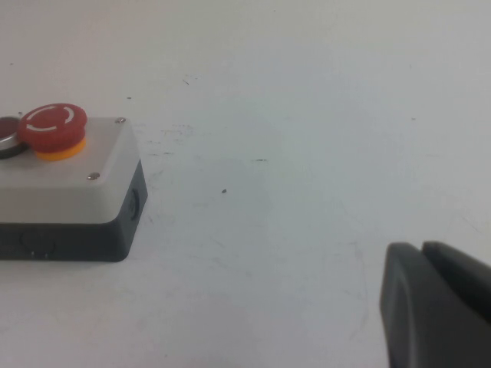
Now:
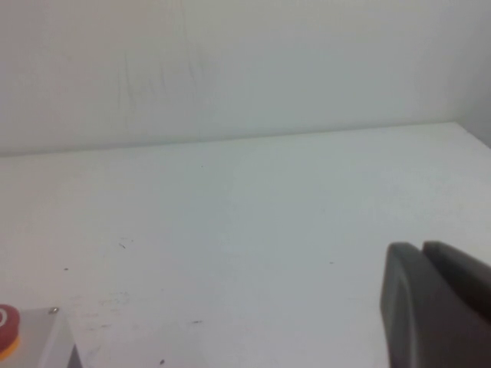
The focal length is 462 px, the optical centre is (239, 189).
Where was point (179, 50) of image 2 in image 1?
out of view
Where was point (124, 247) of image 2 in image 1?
[188, 83]
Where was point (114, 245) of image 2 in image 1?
[178, 81]
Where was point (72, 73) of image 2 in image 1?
out of view
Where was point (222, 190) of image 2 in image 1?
[295, 37]
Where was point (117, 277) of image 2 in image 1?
[180, 111]
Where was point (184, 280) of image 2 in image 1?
[249, 120]
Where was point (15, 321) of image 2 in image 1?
[82, 121]
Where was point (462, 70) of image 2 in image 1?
out of view
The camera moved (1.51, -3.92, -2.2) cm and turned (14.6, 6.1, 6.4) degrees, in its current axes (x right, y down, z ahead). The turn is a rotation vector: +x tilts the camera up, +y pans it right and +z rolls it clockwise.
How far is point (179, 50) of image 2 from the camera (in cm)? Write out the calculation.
Same point in image 1: out of view, so can't triangulate
Depth: about 66.1 cm
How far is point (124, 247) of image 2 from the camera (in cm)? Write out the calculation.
Same point in image 1: (188, 83)
Lens distortion: small
Corrected for the turn = (188, 83) rotated by (-14.6, -6.1, -6.4) degrees = (134, 211)
Shift in y = 211 - 247 = -36 px
Pixels from centre = 211 - 189 = 22 px
Depth = (focal length * move down - pixels from centre * move ahead) / shift = (462 * (-3.92) - 22 * (-2.2)) / (-36) = (-1811.04 - (-48.4)) / (-36) = -1762.64 / (-36) = 49.0 cm
